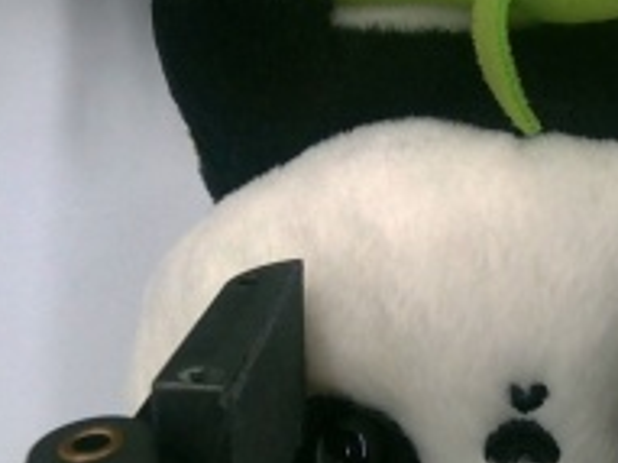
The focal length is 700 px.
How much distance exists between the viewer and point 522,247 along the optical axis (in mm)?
110

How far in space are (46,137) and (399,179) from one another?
17.1 cm

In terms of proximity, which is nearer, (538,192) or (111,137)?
(538,192)

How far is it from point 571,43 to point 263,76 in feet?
0.18

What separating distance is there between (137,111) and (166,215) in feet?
0.15

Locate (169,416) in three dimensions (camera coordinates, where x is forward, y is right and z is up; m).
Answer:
(0.070, -0.013, -0.018)

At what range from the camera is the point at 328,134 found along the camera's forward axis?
133 mm

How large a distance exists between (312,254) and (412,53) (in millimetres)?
45

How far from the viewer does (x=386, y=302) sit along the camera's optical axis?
11.3cm

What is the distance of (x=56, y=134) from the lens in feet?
0.83

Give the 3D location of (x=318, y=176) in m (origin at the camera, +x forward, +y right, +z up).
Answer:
(0.113, 0.002, 0.009)

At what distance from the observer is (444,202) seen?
0.12m

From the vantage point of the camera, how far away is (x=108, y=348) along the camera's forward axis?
0.21 meters

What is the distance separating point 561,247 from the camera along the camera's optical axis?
9.8 centimetres

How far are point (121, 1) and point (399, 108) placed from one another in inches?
7.70

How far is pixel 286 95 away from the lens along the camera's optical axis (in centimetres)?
13.3

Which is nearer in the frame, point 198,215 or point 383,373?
point 383,373

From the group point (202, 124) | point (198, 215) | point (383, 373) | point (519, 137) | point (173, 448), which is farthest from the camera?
point (198, 215)

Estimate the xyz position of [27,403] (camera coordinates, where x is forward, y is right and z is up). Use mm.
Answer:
(202, -76, -47)

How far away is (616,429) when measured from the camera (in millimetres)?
89

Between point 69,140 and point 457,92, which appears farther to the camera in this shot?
point 69,140

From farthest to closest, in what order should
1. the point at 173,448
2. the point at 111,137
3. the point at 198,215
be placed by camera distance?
the point at 111,137, the point at 198,215, the point at 173,448
